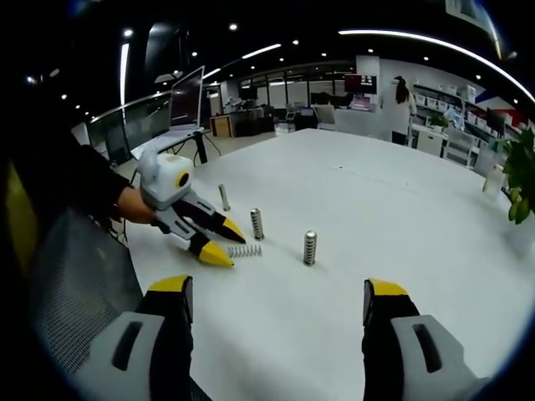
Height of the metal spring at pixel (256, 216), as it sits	2.2 inches.
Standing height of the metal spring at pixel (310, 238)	2.2 inches.
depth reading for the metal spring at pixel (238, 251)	10.8 inches.
